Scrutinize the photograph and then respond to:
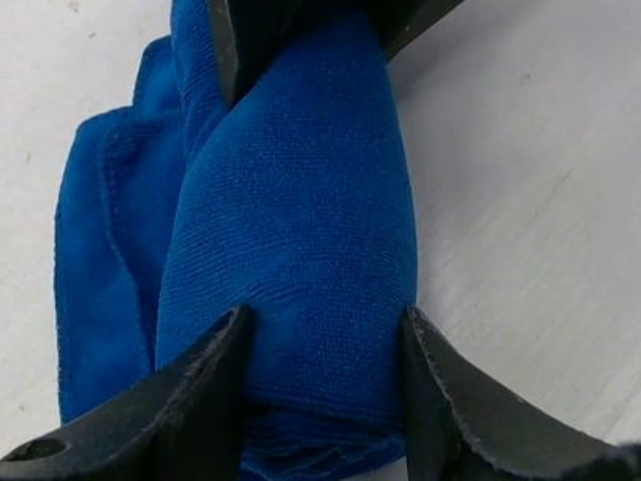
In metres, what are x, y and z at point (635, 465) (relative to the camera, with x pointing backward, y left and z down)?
(-0.033, -0.017, 0.012)

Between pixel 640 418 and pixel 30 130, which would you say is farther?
pixel 30 130

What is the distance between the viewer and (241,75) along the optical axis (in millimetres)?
158

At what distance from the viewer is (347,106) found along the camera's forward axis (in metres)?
0.155

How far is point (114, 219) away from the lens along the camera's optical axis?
7.86 inches

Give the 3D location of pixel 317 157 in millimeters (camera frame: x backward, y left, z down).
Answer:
(-149, 1, -20)

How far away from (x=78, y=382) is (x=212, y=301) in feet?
0.203

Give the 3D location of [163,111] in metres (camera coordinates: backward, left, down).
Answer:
(-0.215, 0.054, -0.045)

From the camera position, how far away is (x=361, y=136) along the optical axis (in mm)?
153

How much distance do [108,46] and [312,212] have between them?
0.155m

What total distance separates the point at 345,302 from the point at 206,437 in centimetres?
5.3

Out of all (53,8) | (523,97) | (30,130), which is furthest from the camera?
(53,8)

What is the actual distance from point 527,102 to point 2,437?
201 mm

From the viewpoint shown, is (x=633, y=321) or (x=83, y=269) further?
(x=83, y=269)

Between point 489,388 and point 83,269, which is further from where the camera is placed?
point 83,269

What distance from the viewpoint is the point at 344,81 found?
0.514 ft

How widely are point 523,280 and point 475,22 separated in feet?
0.325

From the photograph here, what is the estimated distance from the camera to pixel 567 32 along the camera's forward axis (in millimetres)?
210

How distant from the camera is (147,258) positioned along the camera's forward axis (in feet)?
0.632

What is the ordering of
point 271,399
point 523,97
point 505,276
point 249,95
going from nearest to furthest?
point 271,399 → point 249,95 → point 505,276 → point 523,97

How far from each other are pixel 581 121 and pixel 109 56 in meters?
0.182

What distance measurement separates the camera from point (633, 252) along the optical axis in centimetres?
17.7

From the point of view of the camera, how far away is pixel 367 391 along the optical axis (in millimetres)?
137
